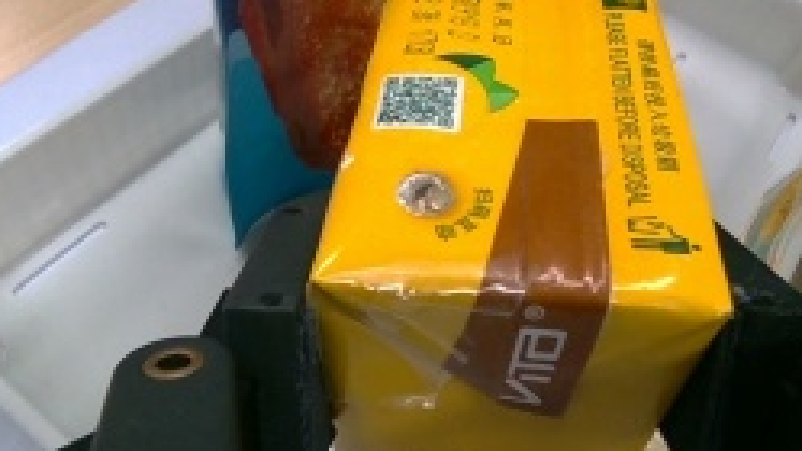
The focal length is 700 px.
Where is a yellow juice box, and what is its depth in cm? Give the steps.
Position in the image: (520, 294)
Opposite edges: (316, 264), (729, 308)
Apparent span = sqrt((729 - 316)**2 + (308 - 264)**2) = 415 px
Real span ~ 4.3 cm
Distance = focal length * real span / apparent span = 700 * 4.3 / 415 = 7.3 cm
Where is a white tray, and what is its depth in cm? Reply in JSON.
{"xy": [62, 262], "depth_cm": 22.1}
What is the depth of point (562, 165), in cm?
8.1
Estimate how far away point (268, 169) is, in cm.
22.0
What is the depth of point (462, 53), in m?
0.093
